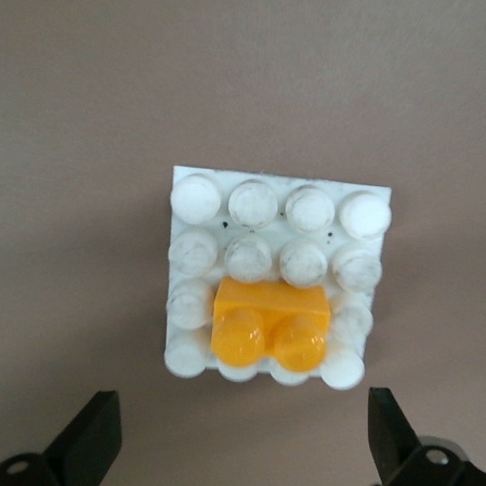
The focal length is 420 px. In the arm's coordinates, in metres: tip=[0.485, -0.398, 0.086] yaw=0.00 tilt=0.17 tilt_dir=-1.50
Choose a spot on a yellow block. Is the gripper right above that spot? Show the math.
Yellow block: pixel (263, 319)
Going straight down, the gripper lands at: (250, 347)
Error right in the image ≈ 0.007 m
Error up in the image ≈ 0.009 m
Image right, in the arm's axes = (cos(yaw), sin(yaw)) = (cos(0.00), sin(0.00)) = (1.000, 0.000)
Image up, in the arm's axes = (-sin(yaw), cos(yaw)) = (0.000, 1.000)
Move = error right × image right + error up × image up = 0.007 × (1.000, 0.000) + 0.009 × (0.000, 1.000) = (0.007, 0.009) m
New position = tip + move = (0.485, -0.398) + (0.007, 0.009) = (0.492, -0.389) m
Distance to move = √(0.007² + 0.009²) = 0.011 m
Lined up (within 0.02 m)? 0.011 < 0.02, so yes
